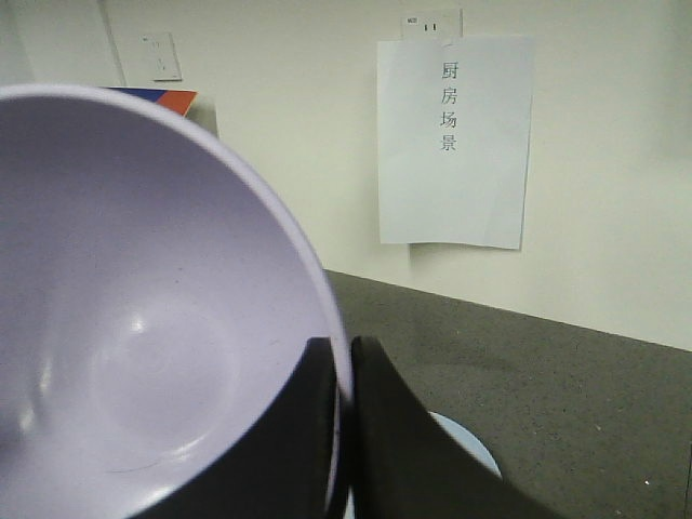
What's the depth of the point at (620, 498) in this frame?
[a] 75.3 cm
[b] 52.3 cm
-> [b] 52.3 cm
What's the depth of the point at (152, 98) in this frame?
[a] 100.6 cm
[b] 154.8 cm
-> [a] 100.6 cm
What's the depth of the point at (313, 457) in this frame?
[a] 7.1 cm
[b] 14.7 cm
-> [a] 7.1 cm
